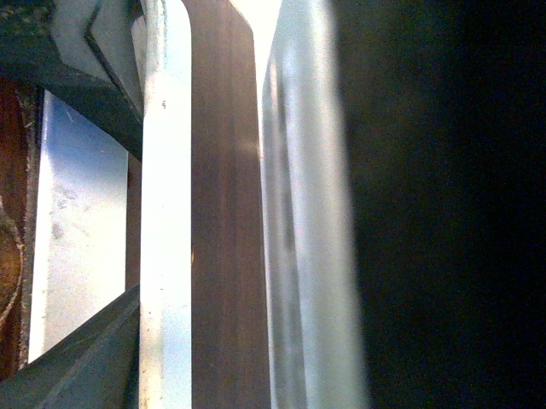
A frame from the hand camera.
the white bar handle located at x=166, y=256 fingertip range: 1.6 inches
